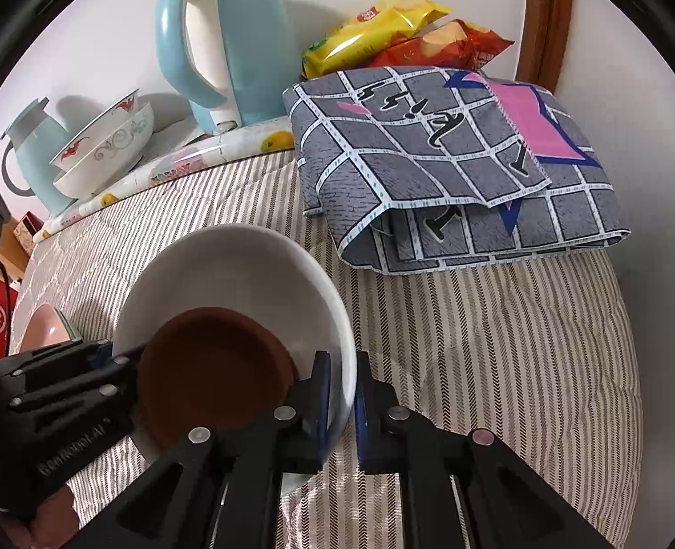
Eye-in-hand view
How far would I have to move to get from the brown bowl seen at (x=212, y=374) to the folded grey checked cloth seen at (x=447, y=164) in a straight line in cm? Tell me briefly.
About 18.3 centimetres.

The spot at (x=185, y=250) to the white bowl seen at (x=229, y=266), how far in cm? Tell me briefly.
About 2.6 centimetres.

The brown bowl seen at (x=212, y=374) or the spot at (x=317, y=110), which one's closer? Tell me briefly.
The nearer one is the brown bowl seen at (x=212, y=374).

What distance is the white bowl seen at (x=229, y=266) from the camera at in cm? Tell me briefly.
I'd say 13.2 centimetres.

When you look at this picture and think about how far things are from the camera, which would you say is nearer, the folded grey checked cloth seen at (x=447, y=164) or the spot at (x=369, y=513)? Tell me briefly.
It looks like the spot at (x=369, y=513) is nearer.

